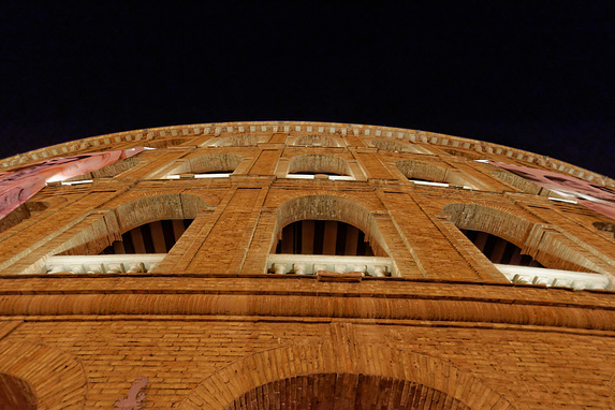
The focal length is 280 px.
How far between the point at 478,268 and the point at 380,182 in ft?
13.5

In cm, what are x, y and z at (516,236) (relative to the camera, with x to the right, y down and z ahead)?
(603, 90, 833)

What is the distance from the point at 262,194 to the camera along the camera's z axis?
320 inches

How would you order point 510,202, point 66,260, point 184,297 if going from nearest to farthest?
point 184,297
point 66,260
point 510,202

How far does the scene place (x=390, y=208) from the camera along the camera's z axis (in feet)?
25.2

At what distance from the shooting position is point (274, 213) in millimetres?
7279

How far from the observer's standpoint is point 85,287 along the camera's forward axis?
4468 mm

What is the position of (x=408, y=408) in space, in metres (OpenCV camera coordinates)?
(1.22, 2.47, 3.56)

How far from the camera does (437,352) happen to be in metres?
3.79

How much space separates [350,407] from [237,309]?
75.7 inches

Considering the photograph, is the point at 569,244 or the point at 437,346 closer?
the point at 437,346

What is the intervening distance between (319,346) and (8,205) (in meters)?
7.71

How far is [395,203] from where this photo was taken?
8026 mm

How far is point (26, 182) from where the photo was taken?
7.32 metres

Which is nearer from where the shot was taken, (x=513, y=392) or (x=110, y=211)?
(x=513, y=392)

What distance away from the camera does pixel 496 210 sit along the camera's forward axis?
28.1 feet

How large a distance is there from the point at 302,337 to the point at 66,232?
6.35 meters

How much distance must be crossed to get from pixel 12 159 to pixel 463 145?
27878 mm

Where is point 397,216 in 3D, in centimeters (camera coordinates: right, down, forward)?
(230, 27, 733)

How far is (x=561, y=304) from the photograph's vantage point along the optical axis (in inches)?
179

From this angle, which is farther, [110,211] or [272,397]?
[110,211]

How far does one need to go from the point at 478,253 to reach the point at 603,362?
2447 millimetres

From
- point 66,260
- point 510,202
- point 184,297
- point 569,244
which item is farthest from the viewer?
point 510,202
